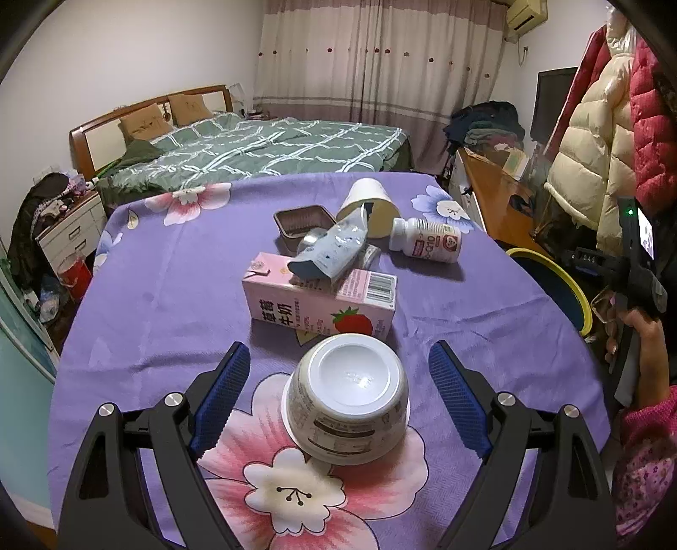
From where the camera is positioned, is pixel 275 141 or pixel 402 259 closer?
pixel 402 259

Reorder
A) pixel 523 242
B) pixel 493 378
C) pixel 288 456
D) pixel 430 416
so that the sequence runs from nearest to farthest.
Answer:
1. pixel 288 456
2. pixel 430 416
3. pixel 493 378
4. pixel 523 242

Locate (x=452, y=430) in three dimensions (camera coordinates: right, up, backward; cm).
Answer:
(8.9, -11.6, -16.0)

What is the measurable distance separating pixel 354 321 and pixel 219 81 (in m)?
3.36

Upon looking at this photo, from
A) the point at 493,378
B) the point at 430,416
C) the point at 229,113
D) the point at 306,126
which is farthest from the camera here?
the point at 229,113

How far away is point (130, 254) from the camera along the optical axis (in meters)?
0.29

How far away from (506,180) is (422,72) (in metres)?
1.86

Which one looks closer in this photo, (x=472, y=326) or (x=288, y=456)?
(x=288, y=456)

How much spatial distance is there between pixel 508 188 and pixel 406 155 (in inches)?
39.03

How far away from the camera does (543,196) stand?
718 millimetres

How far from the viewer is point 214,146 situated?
1.40 m

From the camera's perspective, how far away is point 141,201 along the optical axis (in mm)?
369

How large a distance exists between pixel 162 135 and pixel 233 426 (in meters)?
2.36

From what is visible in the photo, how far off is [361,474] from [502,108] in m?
3.10

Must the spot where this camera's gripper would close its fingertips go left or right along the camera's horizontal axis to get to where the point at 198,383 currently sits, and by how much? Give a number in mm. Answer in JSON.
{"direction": "left", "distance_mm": 50}

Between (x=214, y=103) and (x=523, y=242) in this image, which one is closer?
(x=523, y=242)

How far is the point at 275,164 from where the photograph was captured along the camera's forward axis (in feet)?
3.41

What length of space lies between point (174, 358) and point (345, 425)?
0.527 ft

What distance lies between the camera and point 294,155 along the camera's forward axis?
1195 mm

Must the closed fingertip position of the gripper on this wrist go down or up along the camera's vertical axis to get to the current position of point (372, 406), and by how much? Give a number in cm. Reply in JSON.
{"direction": "down", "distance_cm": 3.4}

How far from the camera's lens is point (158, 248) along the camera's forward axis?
1.001ft

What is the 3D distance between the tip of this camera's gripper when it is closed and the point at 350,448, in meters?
0.07

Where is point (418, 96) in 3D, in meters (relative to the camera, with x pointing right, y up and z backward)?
(0.932, 2.061, -2.314)

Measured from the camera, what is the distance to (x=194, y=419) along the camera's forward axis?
0.06 m

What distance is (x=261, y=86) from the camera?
2704 millimetres

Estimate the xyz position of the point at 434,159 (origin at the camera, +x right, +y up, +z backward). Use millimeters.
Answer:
(1155, 1391, -2665)

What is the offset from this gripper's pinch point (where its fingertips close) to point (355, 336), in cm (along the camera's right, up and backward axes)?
(1.3, -0.2, -3.3)
